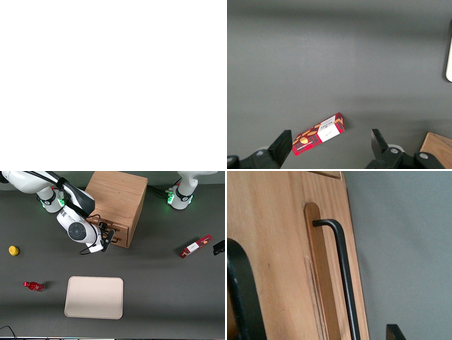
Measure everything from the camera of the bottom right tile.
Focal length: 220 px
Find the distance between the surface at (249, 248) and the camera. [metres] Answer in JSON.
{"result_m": 0.157}

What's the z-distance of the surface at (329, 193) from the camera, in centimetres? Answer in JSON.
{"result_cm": 29.5}

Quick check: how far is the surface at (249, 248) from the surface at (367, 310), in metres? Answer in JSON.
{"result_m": 0.275}

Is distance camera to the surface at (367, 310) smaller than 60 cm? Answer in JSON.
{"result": true}

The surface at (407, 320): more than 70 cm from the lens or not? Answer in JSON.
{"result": false}

